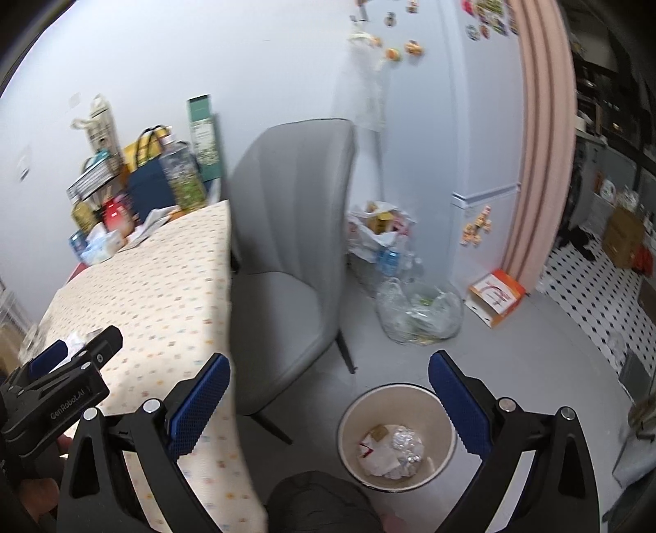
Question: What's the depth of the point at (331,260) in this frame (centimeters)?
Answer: 51.8 cm

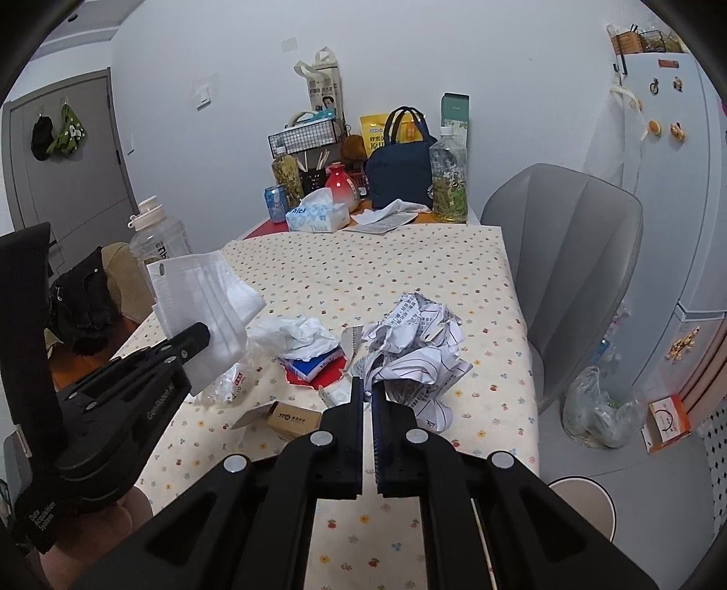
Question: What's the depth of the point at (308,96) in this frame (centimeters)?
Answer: 80.7 cm

